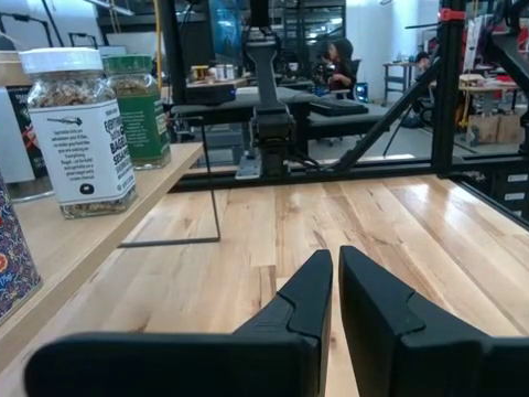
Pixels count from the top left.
- Turn this photo upside down. Is the green-lidded jar at (128,67) then to the left or right of the gripper?
- right
- If the gripper must move toward the white-lidded jar at (74,109), should it shift left or right in the camera image?
- left
- Is the claim 'the white-lidded jar at (74,109) is nearer the camera than the green-lidded jar at (128,67)' true?
- yes
- Which direction, left or right, in the camera's frame, would you tell someone to slide the white-lidded jar at (74,109) so it sits level with the gripper side to side?
- right
